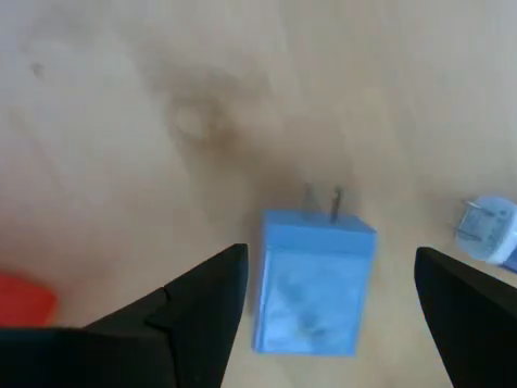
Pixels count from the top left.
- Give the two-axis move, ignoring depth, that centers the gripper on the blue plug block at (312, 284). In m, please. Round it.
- I'd say 0.00 m to the left and 0.02 m down.
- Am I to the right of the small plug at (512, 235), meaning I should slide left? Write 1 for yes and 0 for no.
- 0
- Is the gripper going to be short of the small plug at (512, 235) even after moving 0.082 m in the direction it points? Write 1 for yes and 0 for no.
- 0
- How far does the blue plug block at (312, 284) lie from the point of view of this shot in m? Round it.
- I'd say 0.13 m.
